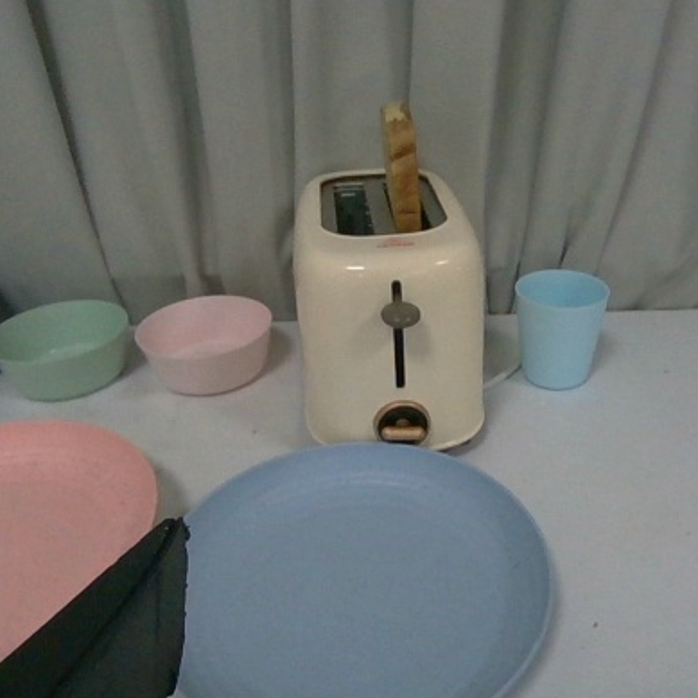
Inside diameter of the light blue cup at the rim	7.5 cm
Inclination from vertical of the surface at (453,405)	4°
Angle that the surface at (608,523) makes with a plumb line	90°
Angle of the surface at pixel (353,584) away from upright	89°
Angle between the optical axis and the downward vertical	61°
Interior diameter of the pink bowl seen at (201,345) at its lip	10.8 cm
